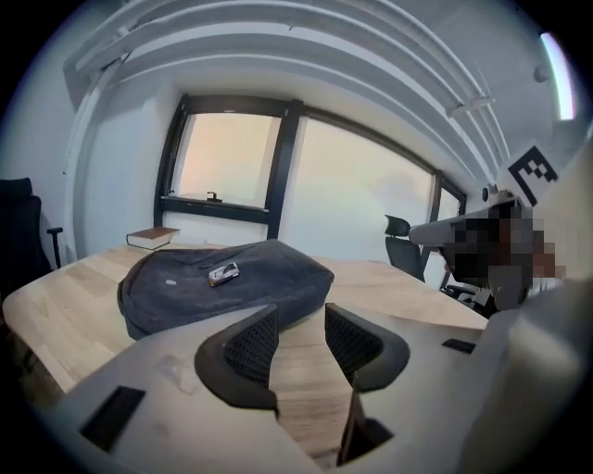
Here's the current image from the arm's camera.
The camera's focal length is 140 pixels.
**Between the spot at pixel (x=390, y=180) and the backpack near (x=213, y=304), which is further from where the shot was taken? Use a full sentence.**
As for the backpack near (x=213, y=304) and the spot at pixel (x=390, y=180), the farther away is the spot at pixel (x=390, y=180).

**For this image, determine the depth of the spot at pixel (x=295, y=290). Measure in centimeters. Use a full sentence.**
Along the camera's viewing axis, the spot at pixel (x=295, y=290) is 25.9 cm out.

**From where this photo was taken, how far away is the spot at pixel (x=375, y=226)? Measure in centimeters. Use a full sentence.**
The z-distance from the camera to the spot at pixel (x=375, y=226) is 109.7 cm.

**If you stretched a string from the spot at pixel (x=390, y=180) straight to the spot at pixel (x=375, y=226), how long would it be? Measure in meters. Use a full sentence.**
The vector from the spot at pixel (x=390, y=180) to the spot at pixel (x=375, y=226) has a length of 0.436 m.

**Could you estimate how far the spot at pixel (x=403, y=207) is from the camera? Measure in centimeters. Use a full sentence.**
Looking through the camera, the spot at pixel (x=403, y=207) is about 112.5 cm away.

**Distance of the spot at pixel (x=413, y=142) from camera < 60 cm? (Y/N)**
N

